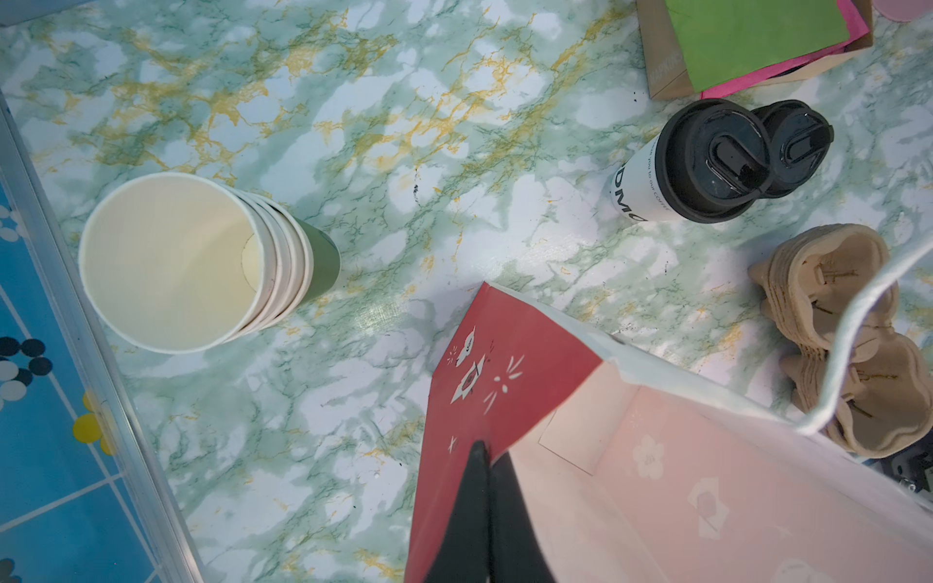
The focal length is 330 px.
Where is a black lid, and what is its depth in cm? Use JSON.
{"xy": [714, 144], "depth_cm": 24.1}
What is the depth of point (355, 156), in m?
0.330
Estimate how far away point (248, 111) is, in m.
0.318
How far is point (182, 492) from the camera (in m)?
0.319
